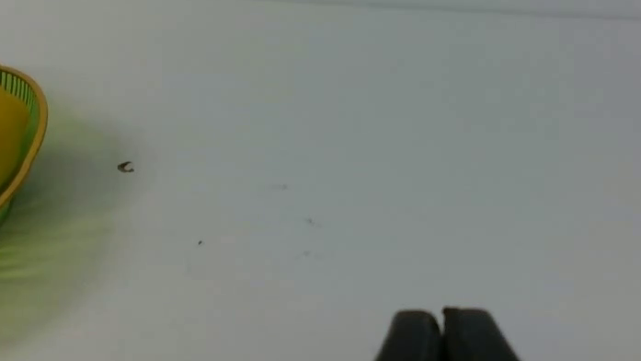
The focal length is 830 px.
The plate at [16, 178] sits 353mm from the camera.
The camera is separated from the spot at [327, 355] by 323mm.
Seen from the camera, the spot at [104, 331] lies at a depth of 336mm.
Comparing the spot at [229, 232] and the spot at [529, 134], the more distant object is the spot at [529, 134].
